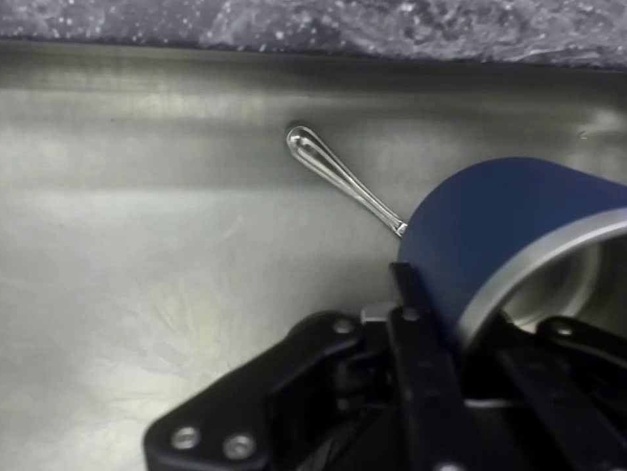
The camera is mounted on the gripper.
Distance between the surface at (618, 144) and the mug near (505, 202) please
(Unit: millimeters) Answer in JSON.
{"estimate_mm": 271}
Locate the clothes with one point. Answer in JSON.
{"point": null}
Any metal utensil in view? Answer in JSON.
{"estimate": true}
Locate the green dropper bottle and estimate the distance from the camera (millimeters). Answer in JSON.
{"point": null, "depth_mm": null}
